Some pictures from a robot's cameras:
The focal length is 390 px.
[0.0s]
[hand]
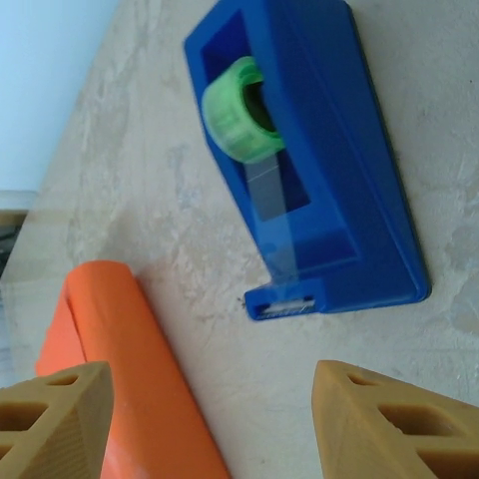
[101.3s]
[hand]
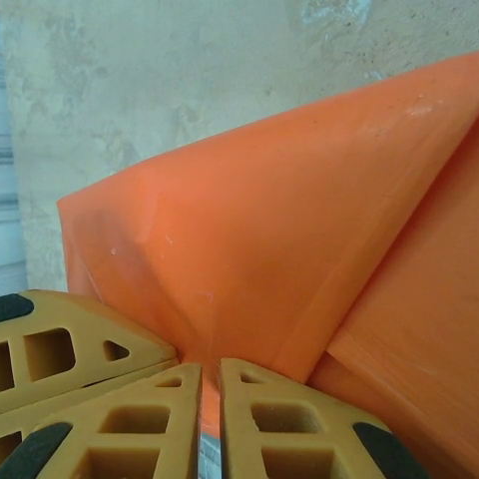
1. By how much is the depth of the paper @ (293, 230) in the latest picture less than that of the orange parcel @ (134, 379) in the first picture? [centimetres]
22.9 cm
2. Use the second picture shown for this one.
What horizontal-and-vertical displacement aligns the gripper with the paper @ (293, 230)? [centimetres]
right: 1.4 cm, then up: 4.3 cm
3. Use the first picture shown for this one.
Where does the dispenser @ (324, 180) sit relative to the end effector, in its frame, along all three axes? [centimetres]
right: 4.2 cm, then up: 2.4 cm, then forward: 7.8 cm
